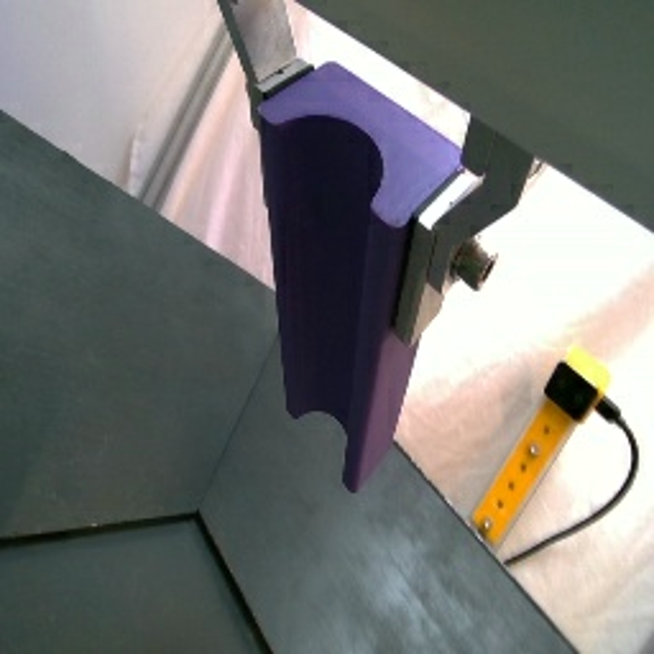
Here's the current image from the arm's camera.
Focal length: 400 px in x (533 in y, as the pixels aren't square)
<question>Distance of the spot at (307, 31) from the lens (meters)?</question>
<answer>0.773 m.</answer>
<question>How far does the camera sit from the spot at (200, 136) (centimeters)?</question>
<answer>Close to 78.8 cm.</answer>
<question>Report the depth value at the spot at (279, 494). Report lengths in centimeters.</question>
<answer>About 40.0 cm.</answer>
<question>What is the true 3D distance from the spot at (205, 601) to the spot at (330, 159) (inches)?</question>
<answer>Just about 11.6 in.</answer>
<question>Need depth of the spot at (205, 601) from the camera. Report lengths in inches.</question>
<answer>12.9 in, roughly.</answer>
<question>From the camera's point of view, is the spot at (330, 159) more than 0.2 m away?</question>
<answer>No</answer>
